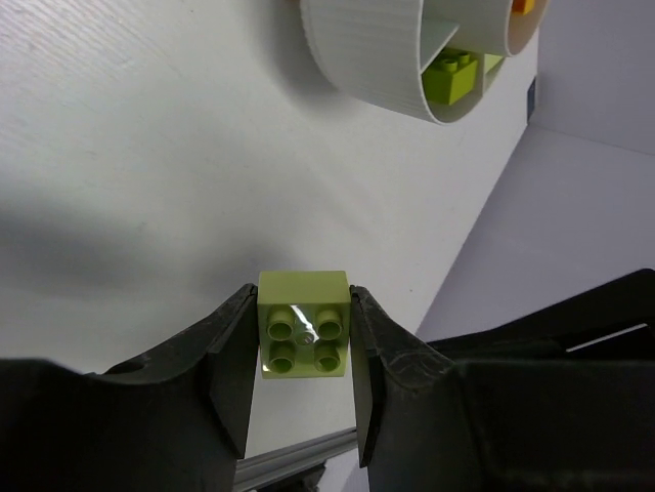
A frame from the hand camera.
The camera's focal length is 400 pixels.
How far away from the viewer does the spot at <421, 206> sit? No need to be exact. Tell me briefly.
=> About 21 in from the camera.
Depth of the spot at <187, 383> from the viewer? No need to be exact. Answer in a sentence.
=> The camera is 3 in from the spot at <187, 383>.
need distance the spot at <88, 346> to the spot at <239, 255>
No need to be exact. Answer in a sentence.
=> I'd say 5 in.
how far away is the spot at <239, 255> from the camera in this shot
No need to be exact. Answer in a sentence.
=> The depth is 12 in.
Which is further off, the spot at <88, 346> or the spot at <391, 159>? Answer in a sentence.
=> The spot at <391, 159> is deeper.
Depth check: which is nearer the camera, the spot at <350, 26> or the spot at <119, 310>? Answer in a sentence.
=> The spot at <350, 26> sits closer.
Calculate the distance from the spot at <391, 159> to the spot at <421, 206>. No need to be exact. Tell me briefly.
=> Just about 5 in.
